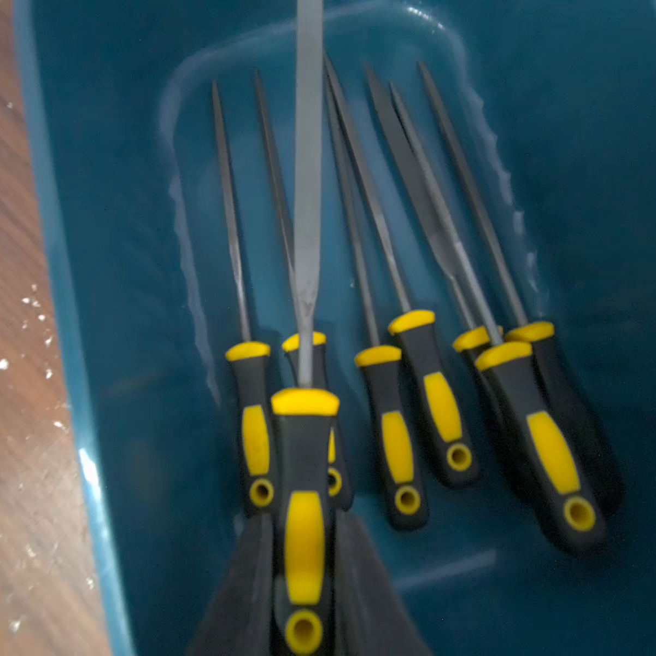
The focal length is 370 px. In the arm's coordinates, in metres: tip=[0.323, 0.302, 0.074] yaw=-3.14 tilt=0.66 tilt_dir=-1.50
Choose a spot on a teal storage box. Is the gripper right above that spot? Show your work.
Teal storage box: at (578, 87)
Where the gripper would land: (299, 542)
Offset right in the picture ~ 0.084 m
Offset up in the picture ~ 0.121 m
Picture right, in the arm's axes = (cos(yaw), sin(yaw)) = (cos(-3.14), sin(-3.14)) = (-1.000, -0.002)
Picture up, in the arm's axes = (-sin(yaw), cos(yaw)) = (0.002, -1.000)
Move = offset right * picture right + offset up * picture up = 0.084 * (-1.000, -0.002) + 0.121 * (0.002, -1.000) = (-0.084, -0.121) m
New position = tip + move = (0.323, 0.302) + (-0.084, -0.121) = (0.239, 0.181) m
Length of the move = sqrt((-0.084)**2 + (-0.121)**2) = 0.147 m
Lined up (within 0.02 m)? 0.147 >= 0.02, so no
